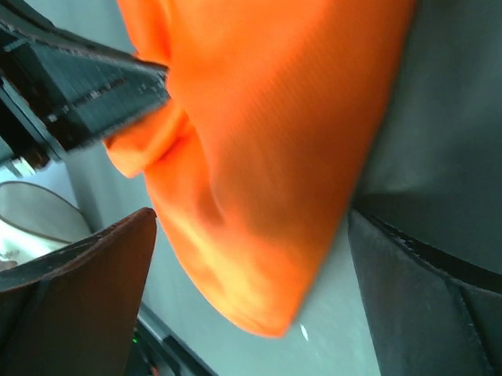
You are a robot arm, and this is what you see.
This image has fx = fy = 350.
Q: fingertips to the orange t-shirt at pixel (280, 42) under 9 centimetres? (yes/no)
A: Yes.
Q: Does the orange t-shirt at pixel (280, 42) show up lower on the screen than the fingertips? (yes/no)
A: No.
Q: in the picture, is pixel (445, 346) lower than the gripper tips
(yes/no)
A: Yes.
